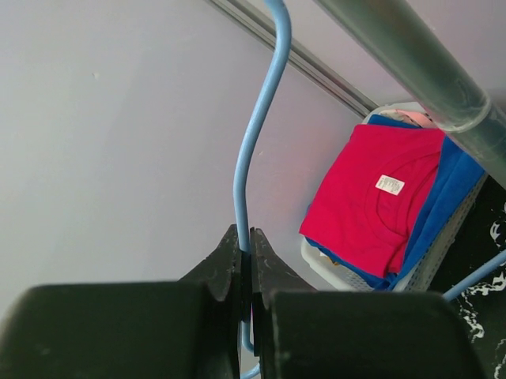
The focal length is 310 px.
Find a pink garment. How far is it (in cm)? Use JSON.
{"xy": [362, 221], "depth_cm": 51.7}
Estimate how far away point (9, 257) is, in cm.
46.6
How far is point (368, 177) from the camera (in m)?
0.543
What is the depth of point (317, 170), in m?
0.647
